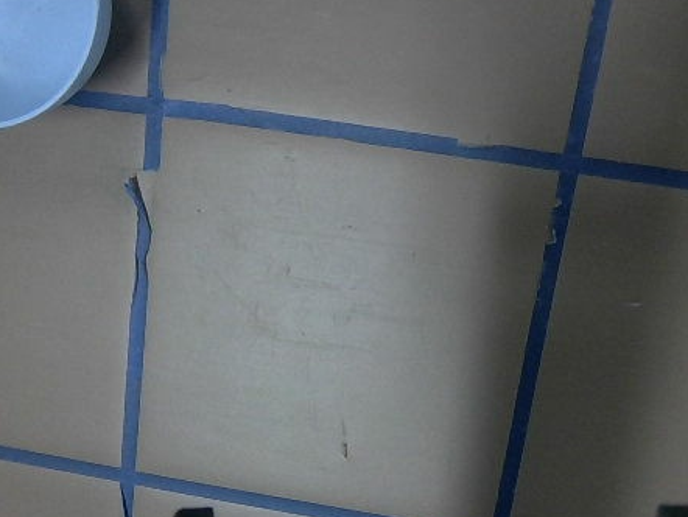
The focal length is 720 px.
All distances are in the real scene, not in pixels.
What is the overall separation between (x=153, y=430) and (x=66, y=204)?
15.2 cm

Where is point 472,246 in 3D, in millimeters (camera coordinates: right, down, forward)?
(75, -7, 416)

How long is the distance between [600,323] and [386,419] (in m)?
0.140

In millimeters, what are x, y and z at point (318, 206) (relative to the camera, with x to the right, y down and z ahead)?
(-15, -31, 424)

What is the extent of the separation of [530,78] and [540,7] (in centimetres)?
3.8

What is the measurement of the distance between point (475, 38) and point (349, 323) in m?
0.179

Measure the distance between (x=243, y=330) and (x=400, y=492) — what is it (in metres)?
0.142

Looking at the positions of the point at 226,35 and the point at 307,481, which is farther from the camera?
the point at 307,481

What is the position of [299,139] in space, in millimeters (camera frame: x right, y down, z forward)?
(-25, -69, 418)

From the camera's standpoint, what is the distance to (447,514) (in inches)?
17.72

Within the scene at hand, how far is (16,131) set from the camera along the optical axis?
441 mm

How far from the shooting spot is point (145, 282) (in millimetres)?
448

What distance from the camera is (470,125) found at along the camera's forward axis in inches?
15.89

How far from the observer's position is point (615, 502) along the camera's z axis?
43.4 cm

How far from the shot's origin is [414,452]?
0.445 m

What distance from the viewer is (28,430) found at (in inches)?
18.84

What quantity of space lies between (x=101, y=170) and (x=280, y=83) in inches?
4.76

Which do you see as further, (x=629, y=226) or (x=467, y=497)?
(x=467, y=497)

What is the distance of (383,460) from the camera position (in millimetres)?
449

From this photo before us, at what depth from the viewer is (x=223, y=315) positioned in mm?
445
